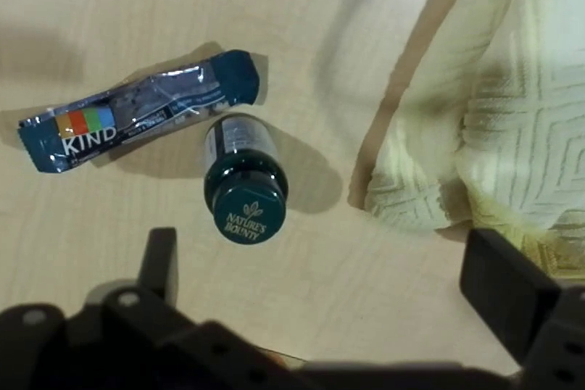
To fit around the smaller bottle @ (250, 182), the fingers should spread 4.7 centimetres.
